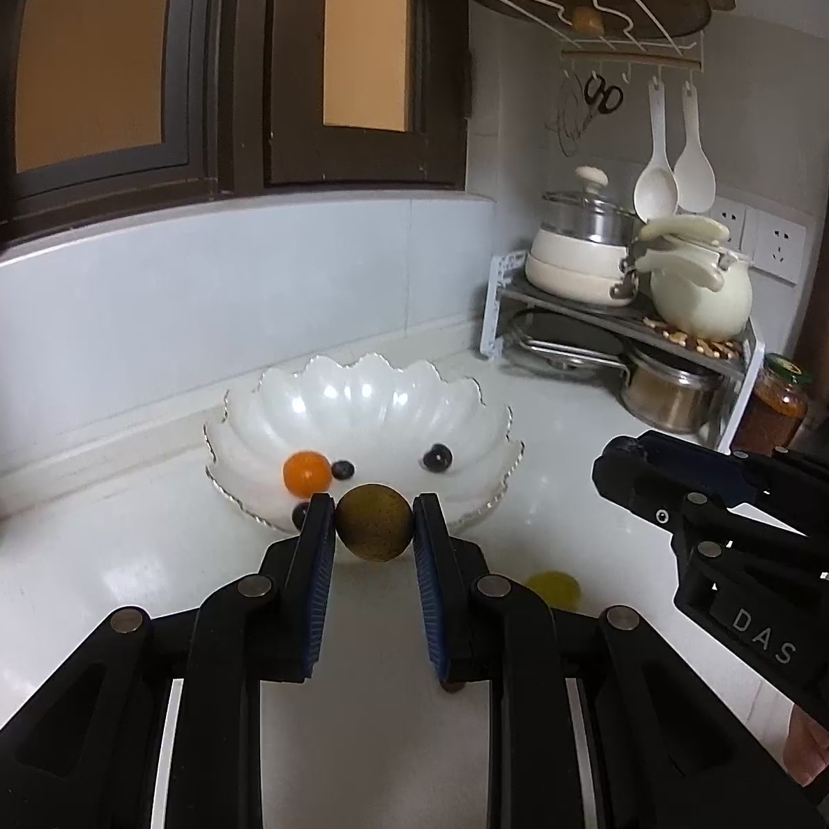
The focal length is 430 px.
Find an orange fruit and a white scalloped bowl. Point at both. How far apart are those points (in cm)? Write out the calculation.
Orange fruit: pixel (307, 470), depth: about 37.1 cm
White scalloped bowl: pixel (378, 404), depth: about 49.0 cm
Gap in the image plane: about 8.5 cm
Depth gap = 49.0 - 37.1 = 11.9 cm
Distance = sqrt(gap in the image plane^2 + depth gap^2) = sqrt(8.5^2 + 11.9^2) = 14.6 cm
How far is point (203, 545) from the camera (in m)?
0.335
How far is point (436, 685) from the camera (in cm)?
23.4
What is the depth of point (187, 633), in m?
0.065
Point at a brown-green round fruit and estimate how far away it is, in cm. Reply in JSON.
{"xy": [375, 523], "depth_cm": 11.2}
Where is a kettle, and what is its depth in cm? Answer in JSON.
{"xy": [705, 300], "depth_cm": 40.4}
